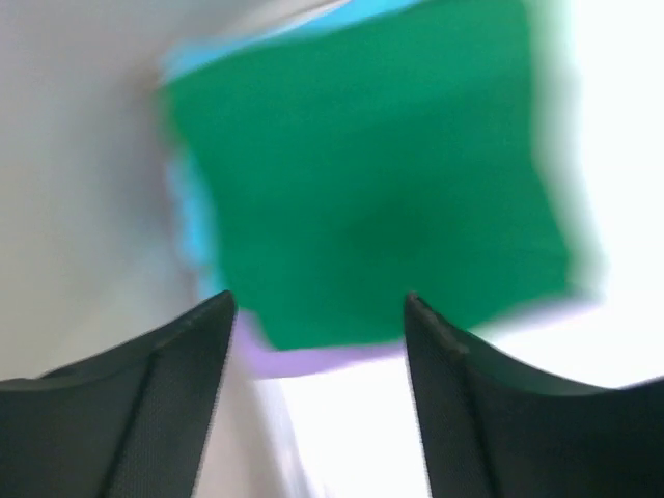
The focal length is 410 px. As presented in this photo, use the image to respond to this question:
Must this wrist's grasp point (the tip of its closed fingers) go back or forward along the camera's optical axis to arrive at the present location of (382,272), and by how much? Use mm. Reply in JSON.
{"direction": "forward", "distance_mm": 114}

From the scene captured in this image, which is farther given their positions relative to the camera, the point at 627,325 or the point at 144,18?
the point at 627,325

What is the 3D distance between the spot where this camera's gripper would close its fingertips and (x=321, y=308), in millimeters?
127

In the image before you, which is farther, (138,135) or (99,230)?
(138,135)

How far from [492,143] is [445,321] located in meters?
0.17

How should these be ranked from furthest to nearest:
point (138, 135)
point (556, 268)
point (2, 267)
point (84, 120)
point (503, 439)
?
point (138, 135)
point (84, 120)
point (556, 268)
point (2, 267)
point (503, 439)

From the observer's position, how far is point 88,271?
25.5 cm

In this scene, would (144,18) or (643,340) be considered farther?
(643,340)

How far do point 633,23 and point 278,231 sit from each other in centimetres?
29.4

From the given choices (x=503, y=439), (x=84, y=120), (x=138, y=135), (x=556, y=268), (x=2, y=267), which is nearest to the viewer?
(x=503, y=439)

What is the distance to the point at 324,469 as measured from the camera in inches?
13.99

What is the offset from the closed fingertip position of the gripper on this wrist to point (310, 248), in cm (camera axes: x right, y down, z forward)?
(-0.8, -1.9, 11.4)

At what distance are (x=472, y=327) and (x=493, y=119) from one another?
0.13 metres

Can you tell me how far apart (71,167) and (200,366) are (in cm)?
21.7

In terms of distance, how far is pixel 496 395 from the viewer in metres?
0.06

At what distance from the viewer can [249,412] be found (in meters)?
0.36

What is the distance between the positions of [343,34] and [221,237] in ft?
0.47

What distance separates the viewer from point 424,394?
11.2 cm

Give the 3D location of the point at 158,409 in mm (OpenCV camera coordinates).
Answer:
(-37, 33, 86)

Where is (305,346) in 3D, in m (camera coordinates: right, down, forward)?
(-0.019, 0.065, 0.285)

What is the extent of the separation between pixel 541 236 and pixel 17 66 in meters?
0.33

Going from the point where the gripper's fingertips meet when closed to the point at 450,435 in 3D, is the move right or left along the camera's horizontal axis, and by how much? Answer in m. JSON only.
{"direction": "right", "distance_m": 0.032}

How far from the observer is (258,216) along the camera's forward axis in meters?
0.26

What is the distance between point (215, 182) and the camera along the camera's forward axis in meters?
0.25

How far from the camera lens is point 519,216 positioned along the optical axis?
0.25 m

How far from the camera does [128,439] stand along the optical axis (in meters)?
0.07

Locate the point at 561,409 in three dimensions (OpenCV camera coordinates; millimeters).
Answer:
(26, 18, 46)
